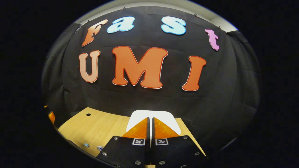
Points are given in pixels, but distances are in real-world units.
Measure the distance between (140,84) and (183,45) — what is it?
1.357ft

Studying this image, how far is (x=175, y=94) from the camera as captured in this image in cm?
51.9

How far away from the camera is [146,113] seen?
1.122 feet

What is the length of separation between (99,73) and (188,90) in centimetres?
67.8

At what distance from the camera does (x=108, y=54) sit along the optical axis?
407 millimetres

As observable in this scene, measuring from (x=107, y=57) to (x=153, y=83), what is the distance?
37.2 cm

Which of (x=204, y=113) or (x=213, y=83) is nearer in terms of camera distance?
(x=213, y=83)

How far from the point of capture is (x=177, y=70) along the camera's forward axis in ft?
1.466

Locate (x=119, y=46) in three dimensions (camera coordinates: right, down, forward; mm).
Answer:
(-193, -290, 387)

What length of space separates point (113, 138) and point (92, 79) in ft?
2.004

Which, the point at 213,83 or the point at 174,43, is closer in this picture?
the point at 174,43

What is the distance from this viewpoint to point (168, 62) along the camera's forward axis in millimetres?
428

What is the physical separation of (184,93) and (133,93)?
383 mm

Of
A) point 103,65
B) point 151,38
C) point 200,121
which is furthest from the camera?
point 200,121

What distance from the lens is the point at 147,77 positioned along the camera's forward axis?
462 mm

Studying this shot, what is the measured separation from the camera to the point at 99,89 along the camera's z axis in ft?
1.705

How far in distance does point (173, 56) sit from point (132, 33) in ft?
1.053

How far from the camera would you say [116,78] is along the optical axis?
0.470m

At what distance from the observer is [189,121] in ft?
2.090

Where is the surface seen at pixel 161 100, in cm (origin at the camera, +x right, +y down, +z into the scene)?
(8.2, 11.2, 53.8)

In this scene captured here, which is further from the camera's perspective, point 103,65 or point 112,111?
point 112,111

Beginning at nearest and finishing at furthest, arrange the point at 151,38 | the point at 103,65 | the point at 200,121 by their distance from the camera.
the point at 151,38
the point at 103,65
the point at 200,121

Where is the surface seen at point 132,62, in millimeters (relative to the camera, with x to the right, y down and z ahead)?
(-106, -161, 426)
